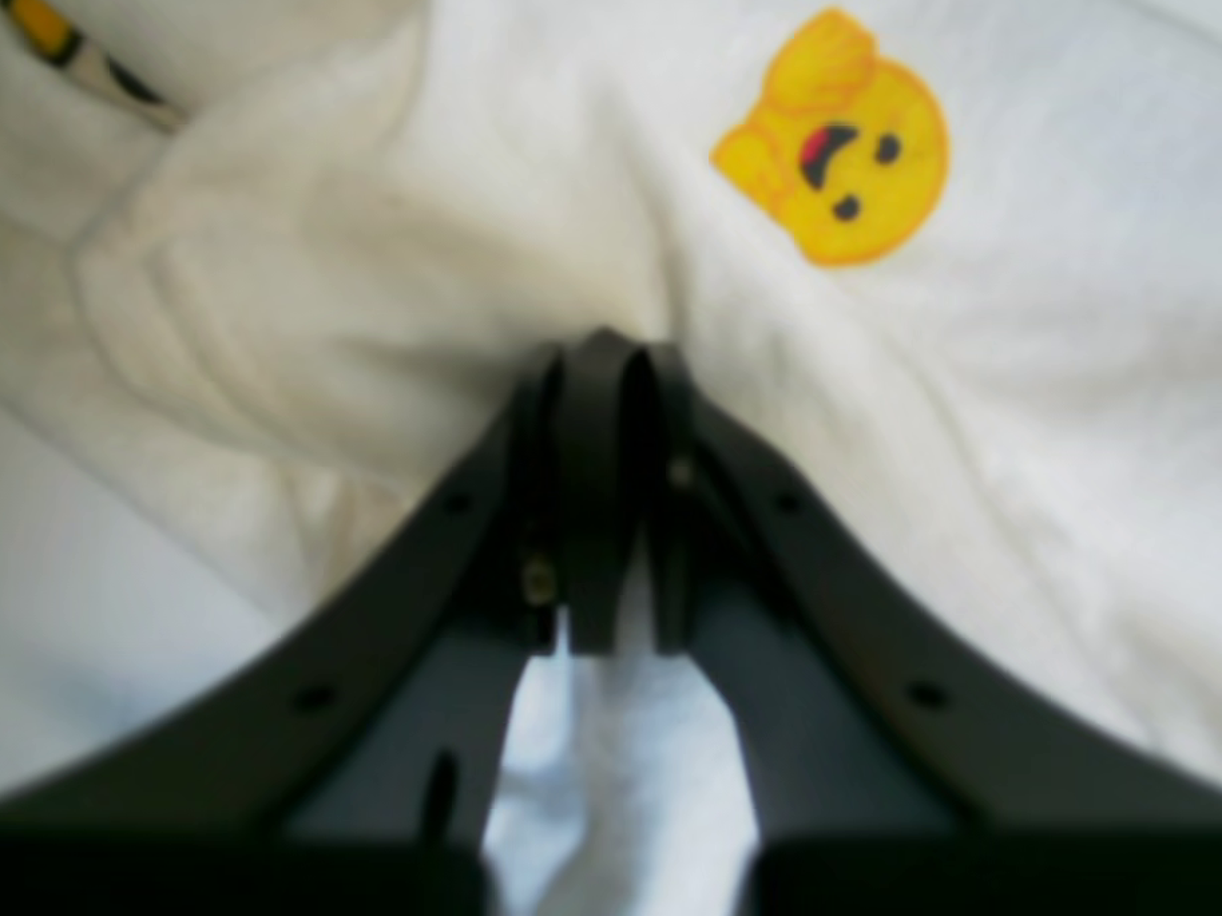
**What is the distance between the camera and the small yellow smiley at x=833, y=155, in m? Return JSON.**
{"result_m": 0.118}

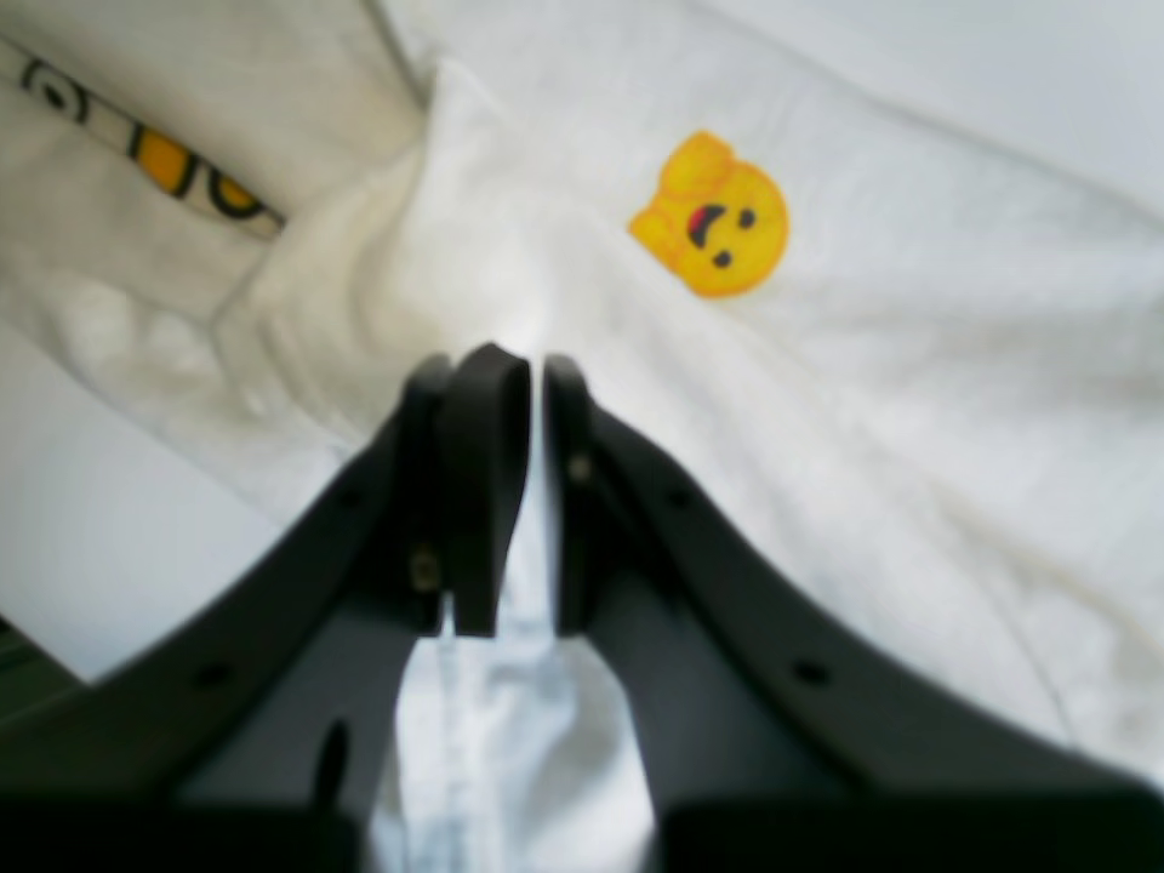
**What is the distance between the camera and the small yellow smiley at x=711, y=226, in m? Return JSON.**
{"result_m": 0.156}

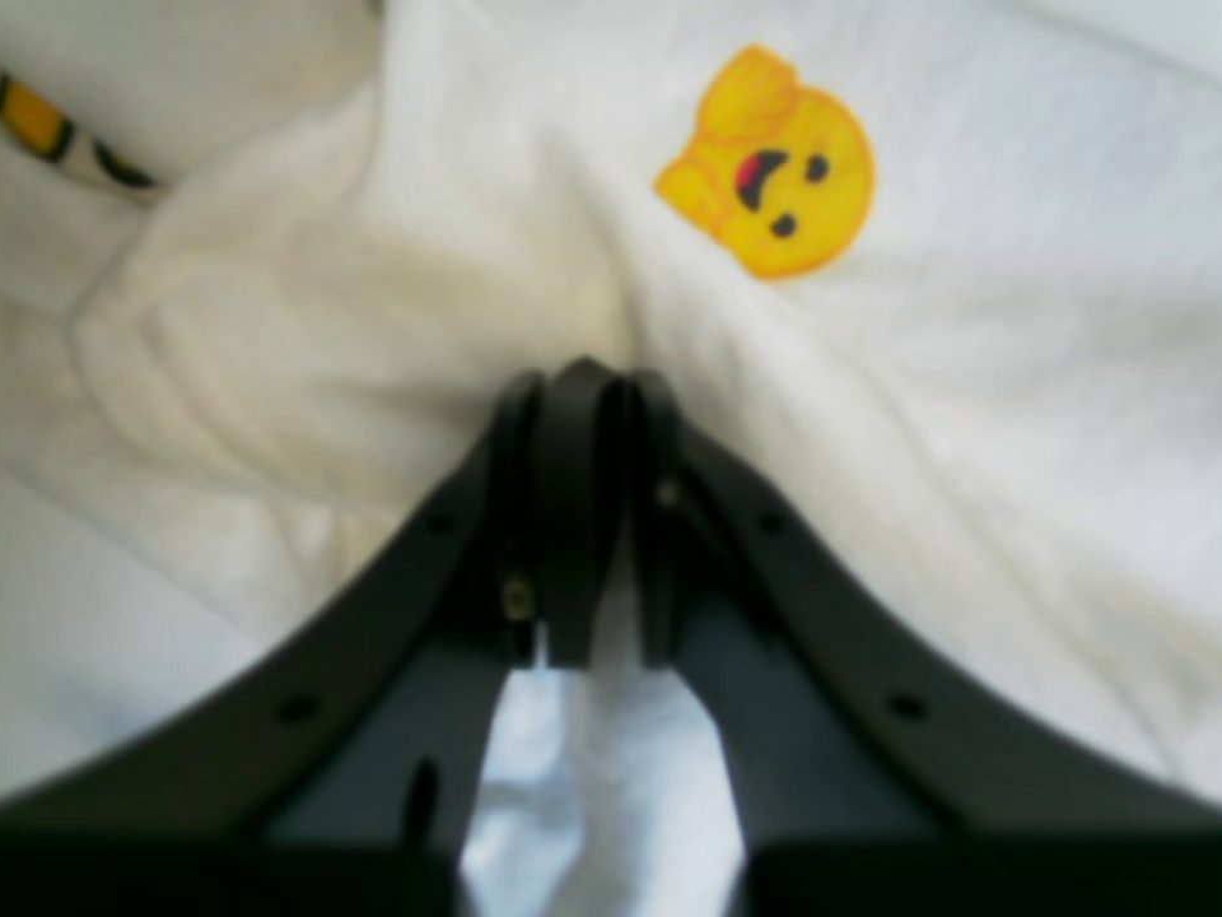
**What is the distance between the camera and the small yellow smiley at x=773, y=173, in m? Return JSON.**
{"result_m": 0.120}

